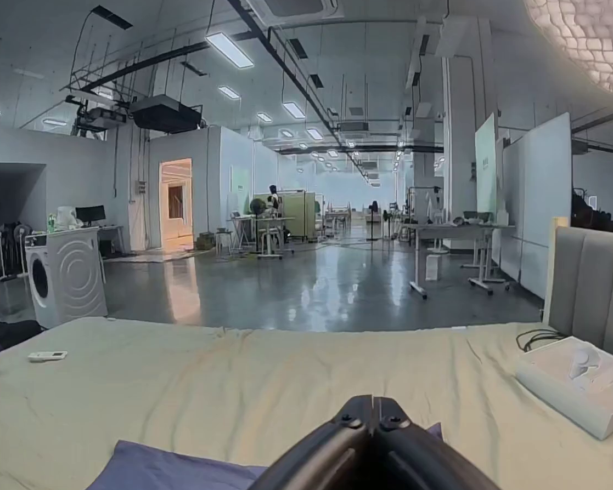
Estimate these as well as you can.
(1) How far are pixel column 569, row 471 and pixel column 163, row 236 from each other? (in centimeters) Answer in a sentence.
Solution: As the crow flies, pixel column 569, row 471 to pixel column 163, row 236 is 815.0 centimeters.
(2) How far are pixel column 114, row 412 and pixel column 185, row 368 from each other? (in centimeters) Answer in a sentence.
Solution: As the crow flies, pixel column 114, row 412 to pixel column 185, row 368 is 24.9 centimeters.
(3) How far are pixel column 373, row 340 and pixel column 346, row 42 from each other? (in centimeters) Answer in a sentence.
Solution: As the crow flies, pixel column 373, row 340 to pixel column 346, row 42 is 718.9 centimeters.
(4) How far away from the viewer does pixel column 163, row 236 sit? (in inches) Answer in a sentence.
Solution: Pixel column 163, row 236 appears at a camera distance of 290.3 inches.
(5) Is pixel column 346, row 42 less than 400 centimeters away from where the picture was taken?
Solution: no
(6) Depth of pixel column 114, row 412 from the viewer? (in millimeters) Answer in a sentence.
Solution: Pixel column 114, row 412 sits 550 millimeters from the camera.
